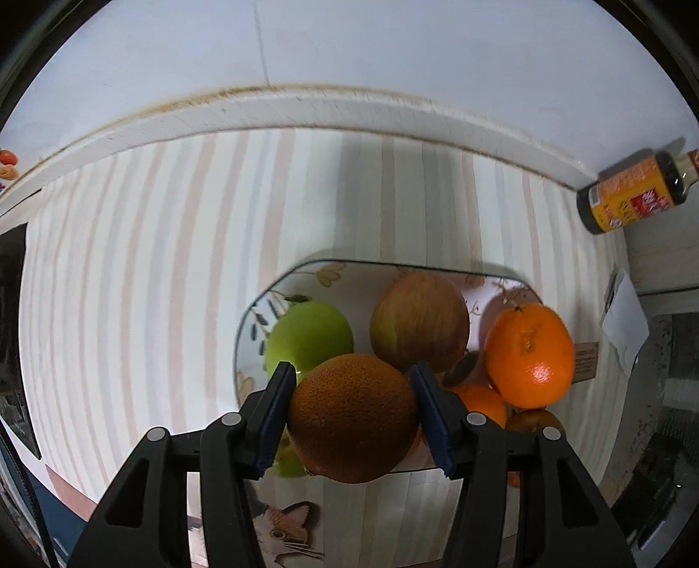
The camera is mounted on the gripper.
Prompt: Which is further into the scene, the spot at pixel x=226, y=309 or the glossy bright orange at x=529, y=354? Answer in JSON.
Response: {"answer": "spot at pixel x=226, y=309"}

Prompt: Camera distance of the striped tabletop at x=131, y=284, in centimeters? Answer in JSON.
Response: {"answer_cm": 18.9}

Prompt: When you look at this photo, can you tell me which of the two, the spot at pixel x=427, y=173 or the spot at pixel x=291, y=313, is positioned farther away from the camera that took it? Answer in JSON.
Response: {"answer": "spot at pixel x=427, y=173"}

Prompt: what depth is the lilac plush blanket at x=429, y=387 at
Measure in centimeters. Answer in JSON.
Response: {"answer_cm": null}

Prompt: how far away is the spot at pixel x=455, y=355 from the spot at pixel x=165, y=316
Measure in centimeters. Answer in JSON.
Response: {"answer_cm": 22.7}

Prompt: Find the depth of the green apple at x=310, y=334. Measure in centimeters. Answer in JSON.
Response: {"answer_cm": 14.7}

